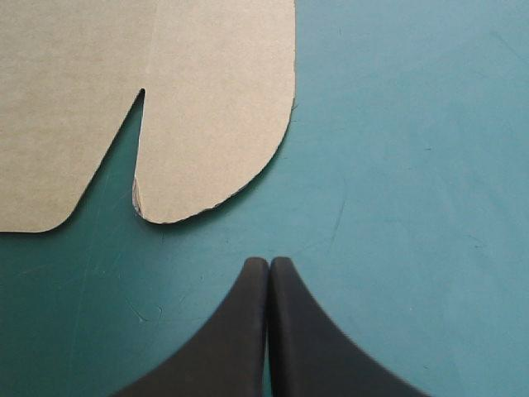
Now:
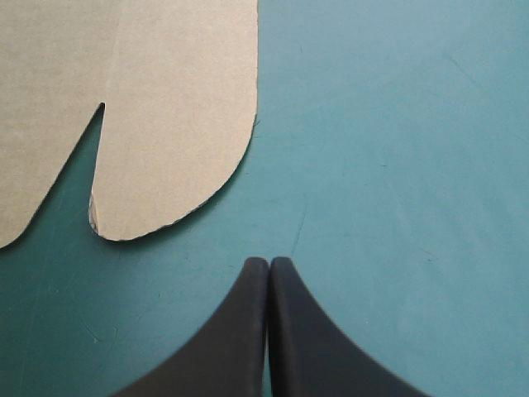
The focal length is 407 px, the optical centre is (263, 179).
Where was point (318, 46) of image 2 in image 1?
[357, 27]
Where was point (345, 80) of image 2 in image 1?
[385, 61]
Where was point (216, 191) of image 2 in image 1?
[255, 175]
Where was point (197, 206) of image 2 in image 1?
[237, 190]
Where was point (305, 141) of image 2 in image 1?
[345, 125]
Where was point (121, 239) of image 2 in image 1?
[164, 222]
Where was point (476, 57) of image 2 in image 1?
[525, 35]
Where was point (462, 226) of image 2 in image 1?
[512, 211]
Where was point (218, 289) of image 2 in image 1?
hidden
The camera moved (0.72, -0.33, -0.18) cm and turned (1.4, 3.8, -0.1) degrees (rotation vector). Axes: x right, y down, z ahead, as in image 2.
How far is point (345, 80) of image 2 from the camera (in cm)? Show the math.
In image 1: (385, 61)
Lens distortion: small
Without the rotation = (385, 61) rotated by (-1.4, -3.8, 0.1) degrees = (356, 74)
Parallax in x = 356 − 345 = 11 px
Pixels from centre = 356 − 263 = 93 px
Depth = (focal length × move right − pixels from centre × move ahead) / parallax = (407 × 0.72 − 93 × (-0.18)) / 11 = (293.04 − (-16.74)) / 11 = 309.78 / 11 = 28.2 cm
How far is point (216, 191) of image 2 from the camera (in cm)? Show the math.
In image 1: (255, 175)
Lens distortion: small
Without the rotation = (255, 175) rotated by (-1.4, -3.8, 0.1) degrees = (228, 185)
Parallax in x = 228 − 216 = 12 px
Pixels from centre = 228 − 263 = -35 px
Depth = (focal length × move right − pixels from centre × move ahead) / parallax = (407 × 0.72 − (-35) × (-0.18)) / 12 = (293.04 − 6.3) / 12 = 286.74 / 12 = 23.9 cm
